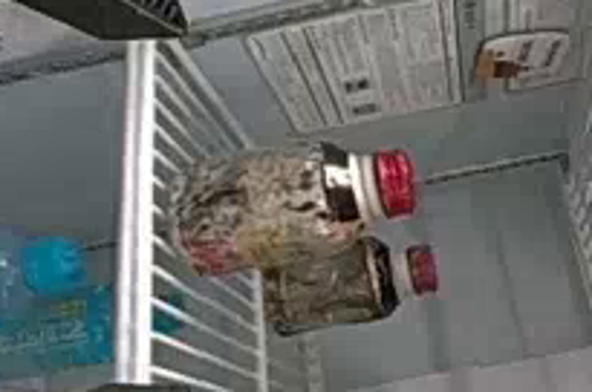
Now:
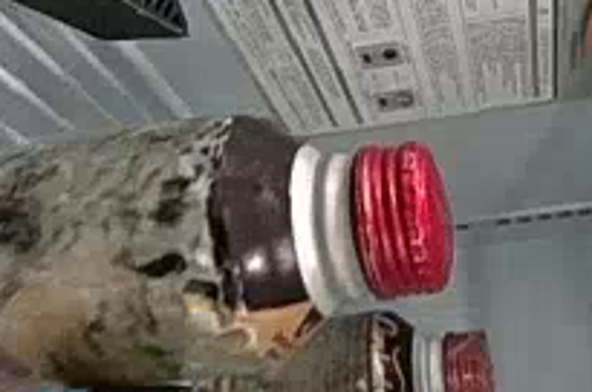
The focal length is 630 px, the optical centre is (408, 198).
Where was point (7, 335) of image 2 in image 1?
[235, 242]
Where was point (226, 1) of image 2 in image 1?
[269, 64]
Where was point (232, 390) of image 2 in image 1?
[287, 289]
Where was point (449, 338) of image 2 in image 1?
[410, 250]
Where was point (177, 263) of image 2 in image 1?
[311, 205]
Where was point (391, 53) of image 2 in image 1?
[363, 83]
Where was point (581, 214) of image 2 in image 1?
[484, 172]
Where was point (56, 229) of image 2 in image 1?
[255, 195]
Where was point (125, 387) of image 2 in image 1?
[284, 263]
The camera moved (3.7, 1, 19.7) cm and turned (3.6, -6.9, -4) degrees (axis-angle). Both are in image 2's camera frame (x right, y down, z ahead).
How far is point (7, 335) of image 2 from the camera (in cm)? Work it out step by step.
In image 1: (235, 242)
Lens distortion: small
Corrected for the turn = (235, 242) rotated by (-3.6, 6.9, 4) degrees = (310, 271)
Disparity in x = 310 − 7 = 303 px
Pixels from centre = 310 − 408 = -98 px
Depth = (focal length × move right − pixels from centre × move ahead) / disparity = (630 × 3.7 − (-98) × 19.7) / 303 = (2331 − (-1930.6)) / 303 = 4261.6 / 303 = 14.1 cm
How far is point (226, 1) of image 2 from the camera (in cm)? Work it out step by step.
In image 1: (269, 64)
Lens distortion: small
Corrected for the turn = (269, 64) rotated by (-3.6, 6.9, 4) degrees = (356, 100)
Disparity in x = 356 − 226 = 130 px
Pixels from centre = 356 − 408 = -52 px
Depth = (focal length × move right − pixels from centre × move ahead) / disparity = (630 × 3.7 − (-52) × 19.7) / 130 = (2331 − (-1024.4)) / 130 = 3355.4 / 130 = 25.8 cm
